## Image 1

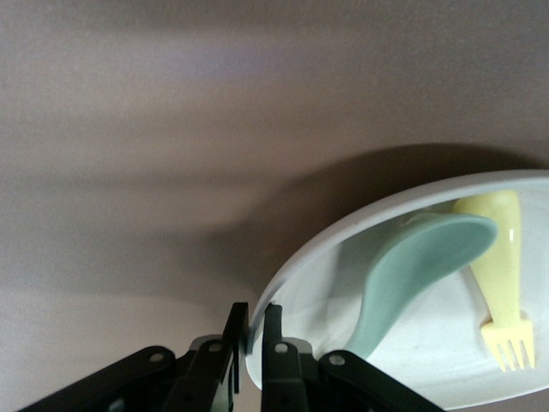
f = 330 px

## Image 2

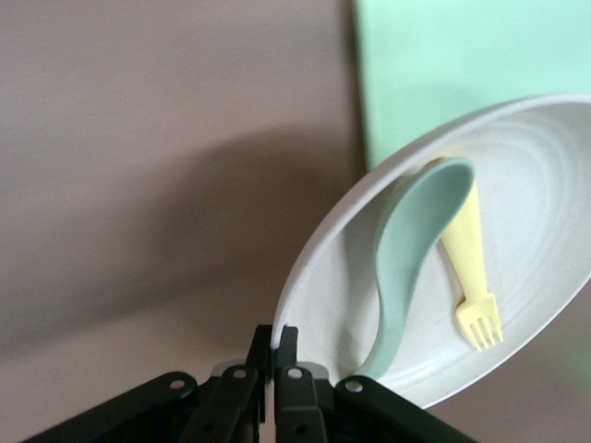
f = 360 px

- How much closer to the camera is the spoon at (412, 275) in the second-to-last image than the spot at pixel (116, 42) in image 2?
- 40 mm
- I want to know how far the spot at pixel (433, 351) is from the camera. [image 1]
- 214 mm
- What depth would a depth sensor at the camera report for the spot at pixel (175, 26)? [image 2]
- 191 mm
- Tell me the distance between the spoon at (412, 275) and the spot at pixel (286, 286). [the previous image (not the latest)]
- 56 mm
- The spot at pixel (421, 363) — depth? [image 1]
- 220 mm
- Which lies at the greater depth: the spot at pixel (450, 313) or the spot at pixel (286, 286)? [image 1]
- the spot at pixel (450, 313)
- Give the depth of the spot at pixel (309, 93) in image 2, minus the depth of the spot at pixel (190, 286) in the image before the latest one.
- 67 mm
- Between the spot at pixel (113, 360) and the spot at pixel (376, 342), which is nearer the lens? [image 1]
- the spot at pixel (376, 342)
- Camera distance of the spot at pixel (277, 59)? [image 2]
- 213 mm
